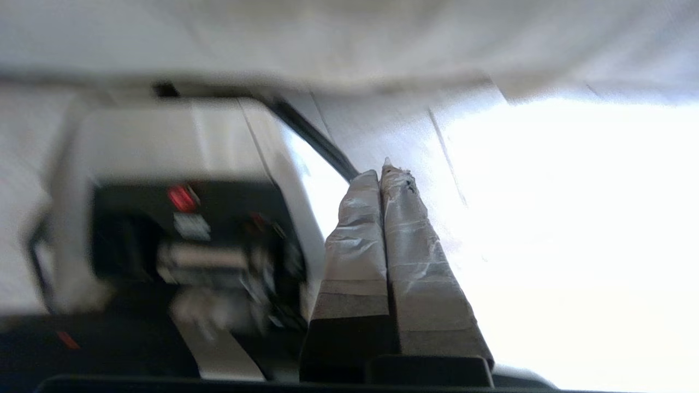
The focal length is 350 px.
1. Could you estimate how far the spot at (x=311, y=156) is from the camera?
From the viewpoint of this photo, the spot at (x=311, y=156) is 449 millimeters away.
